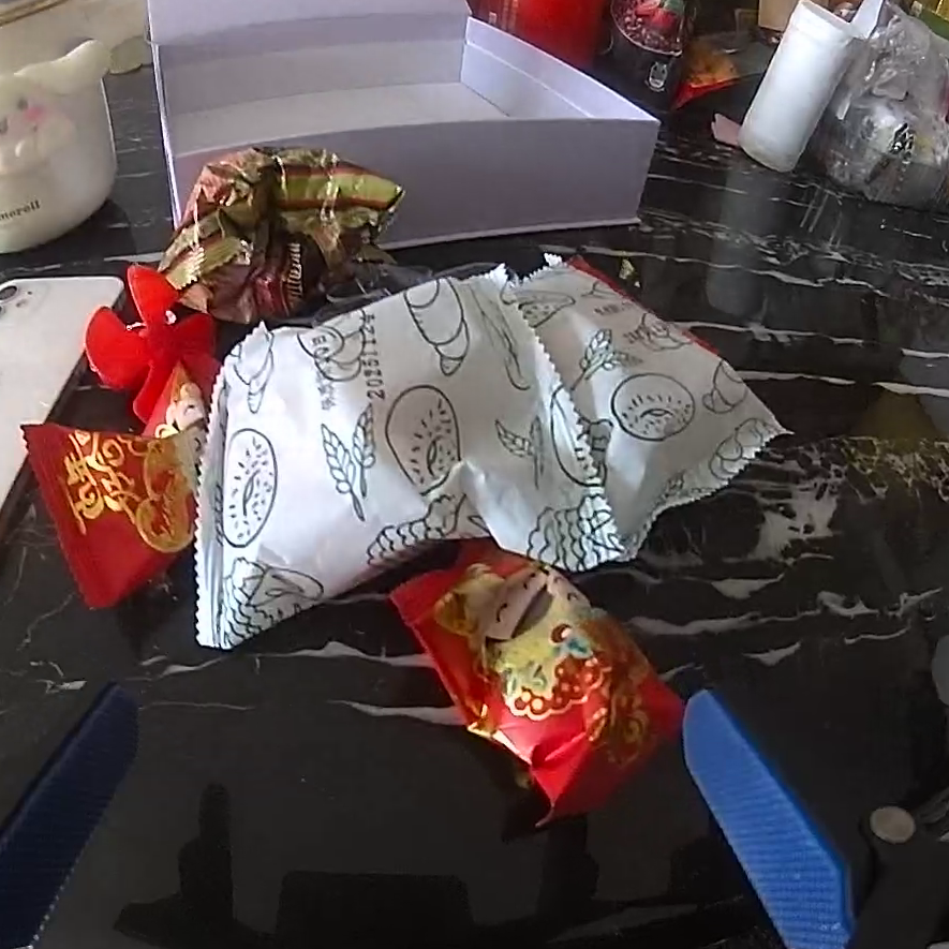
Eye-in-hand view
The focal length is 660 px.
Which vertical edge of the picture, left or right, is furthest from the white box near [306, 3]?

right

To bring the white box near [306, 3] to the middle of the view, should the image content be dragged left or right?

right

